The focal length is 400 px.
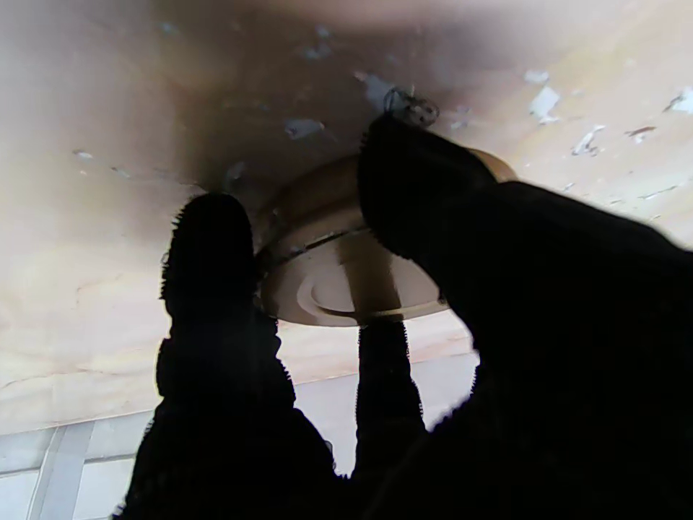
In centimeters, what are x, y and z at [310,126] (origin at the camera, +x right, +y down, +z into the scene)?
(-0.7, -2.8, 8.4)

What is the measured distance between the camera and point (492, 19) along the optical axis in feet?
0.218

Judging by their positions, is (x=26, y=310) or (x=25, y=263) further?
(x=26, y=310)

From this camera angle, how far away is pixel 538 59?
0.076m

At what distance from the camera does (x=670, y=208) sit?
5.88 inches

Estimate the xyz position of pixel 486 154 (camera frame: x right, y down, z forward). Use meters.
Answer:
(0.036, -0.027, 0.099)

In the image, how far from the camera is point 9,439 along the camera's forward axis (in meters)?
0.401

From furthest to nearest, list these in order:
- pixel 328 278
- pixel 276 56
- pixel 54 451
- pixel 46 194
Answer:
pixel 54 451 > pixel 328 278 > pixel 46 194 > pixel 276 56

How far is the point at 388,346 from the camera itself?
14.6cm

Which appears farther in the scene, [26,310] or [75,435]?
[75,435]

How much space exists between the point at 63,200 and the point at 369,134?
7.2cm

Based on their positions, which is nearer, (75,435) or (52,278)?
(52,278)

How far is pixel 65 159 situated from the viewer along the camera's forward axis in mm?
83

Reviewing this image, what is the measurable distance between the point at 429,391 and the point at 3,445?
1.402ft

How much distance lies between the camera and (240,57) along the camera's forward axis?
6.7cm

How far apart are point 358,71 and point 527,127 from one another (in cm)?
4.7

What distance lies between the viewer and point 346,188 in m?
0.094

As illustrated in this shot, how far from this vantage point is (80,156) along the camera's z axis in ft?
0.270

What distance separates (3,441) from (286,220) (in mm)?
474

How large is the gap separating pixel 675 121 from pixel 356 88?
3.51 inches

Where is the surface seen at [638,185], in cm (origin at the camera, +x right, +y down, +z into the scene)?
(10.0, -2.5, 12.9)

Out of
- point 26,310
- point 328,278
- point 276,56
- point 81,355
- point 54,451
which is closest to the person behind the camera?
point 276,56

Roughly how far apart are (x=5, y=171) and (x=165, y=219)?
33 mm
